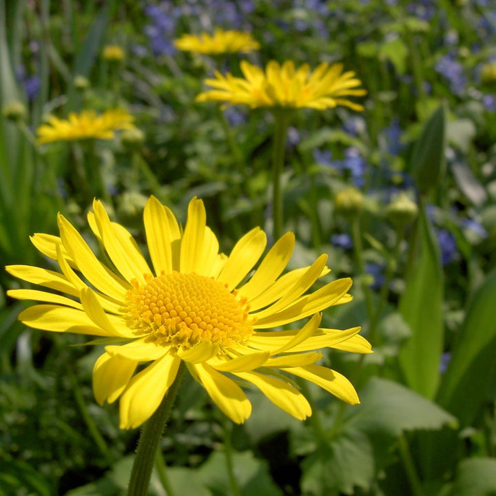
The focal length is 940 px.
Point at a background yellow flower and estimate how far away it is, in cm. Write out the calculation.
Pixel: (286, 87)
Edges: (196, 98), (364, 89)
Apparent size = √((364 - 196)² + (98 - 89)²) = 168 px
True size ≈ 5.5 cm
Depth = focal length × true size / apparent size = 940 × 5.5 / 168 = 30.8 cm
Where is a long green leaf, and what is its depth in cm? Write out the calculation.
Pixel: (423, 314)
Edges: (420, 393), (423, 208)
Apparent size = √((423 - 420)² + (393 - 208)²) = 185 px
True size ≈ 6.4 cm
Depth = focal length × true size / apparent size = 940 × 6.4 / 185 = 32.5 cm
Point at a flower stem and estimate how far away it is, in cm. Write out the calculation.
Pixel: (277, 171)
Edges: (275, 240), (280, 110)
Apparent size = √((280 - 275)² + (240 - 110)²) = 130 px
True size ≈ 3.9 cm
Depth = focal length × true size / apparent size = 940 × 3.9 / 130 = 28.2 cm
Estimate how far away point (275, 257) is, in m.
0.237
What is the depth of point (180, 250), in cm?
24.4
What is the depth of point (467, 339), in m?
0.315
